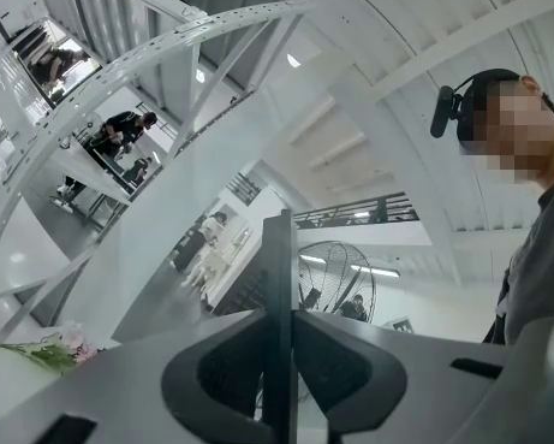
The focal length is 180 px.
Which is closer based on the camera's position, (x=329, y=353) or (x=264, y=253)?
(x=329, y=353)

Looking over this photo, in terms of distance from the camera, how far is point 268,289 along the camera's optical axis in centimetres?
10.9

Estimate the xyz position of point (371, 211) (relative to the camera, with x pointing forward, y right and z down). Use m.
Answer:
(3.518, 1.965, -0.220)

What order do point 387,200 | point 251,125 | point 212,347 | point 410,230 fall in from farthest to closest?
point 387,200
point 410,230
point 251,125
point 212,347

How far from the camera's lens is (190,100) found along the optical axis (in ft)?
1.819

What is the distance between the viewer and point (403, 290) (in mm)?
2895

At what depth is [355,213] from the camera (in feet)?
12.964

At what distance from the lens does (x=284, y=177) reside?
561.0cm

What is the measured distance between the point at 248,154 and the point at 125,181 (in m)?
1.730

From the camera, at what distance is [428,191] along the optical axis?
5.197ft

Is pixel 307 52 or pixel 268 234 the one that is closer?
pixel 268 234

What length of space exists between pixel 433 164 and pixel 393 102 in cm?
72.9

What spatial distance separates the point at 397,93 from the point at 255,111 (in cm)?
132.7

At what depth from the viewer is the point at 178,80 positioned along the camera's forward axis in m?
0.497

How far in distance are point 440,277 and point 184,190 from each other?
3812 mm

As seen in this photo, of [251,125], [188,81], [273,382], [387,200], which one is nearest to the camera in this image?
[273,382]

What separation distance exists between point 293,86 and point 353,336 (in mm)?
1192

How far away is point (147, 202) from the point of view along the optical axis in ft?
1.940

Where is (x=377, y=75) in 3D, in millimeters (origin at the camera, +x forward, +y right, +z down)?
(1171, 857, -1242)

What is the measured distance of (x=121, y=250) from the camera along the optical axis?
1.784ft

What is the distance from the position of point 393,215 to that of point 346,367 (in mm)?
3671

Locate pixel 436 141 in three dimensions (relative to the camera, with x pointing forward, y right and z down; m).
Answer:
(1.259, 1.456, -0.728)

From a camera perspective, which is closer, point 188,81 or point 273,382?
point 273,382
